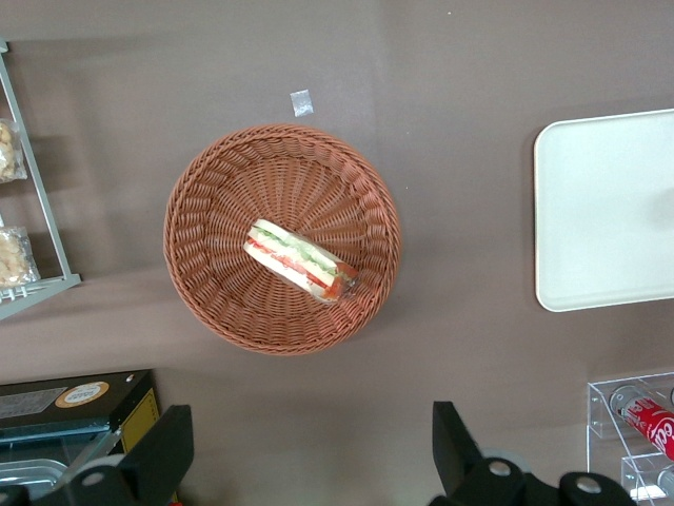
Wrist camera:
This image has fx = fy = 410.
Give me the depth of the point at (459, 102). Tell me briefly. 53.3 cm.
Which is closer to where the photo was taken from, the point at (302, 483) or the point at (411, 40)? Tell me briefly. The point at (411, 40) is closest.
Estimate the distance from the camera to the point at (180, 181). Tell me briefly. The camera is 49.2 cm from the point at (180, 181).
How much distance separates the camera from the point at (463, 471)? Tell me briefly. It's about 11.1 cm away.
